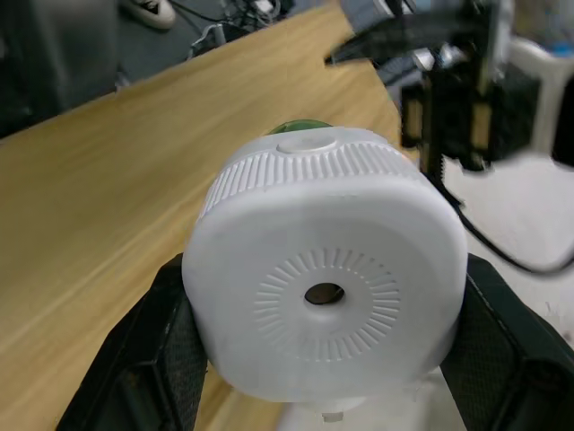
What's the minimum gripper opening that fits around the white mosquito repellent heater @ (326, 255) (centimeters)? Maybe 5.5 cm.
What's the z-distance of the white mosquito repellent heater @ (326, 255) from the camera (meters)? Roughly 0.069 m.
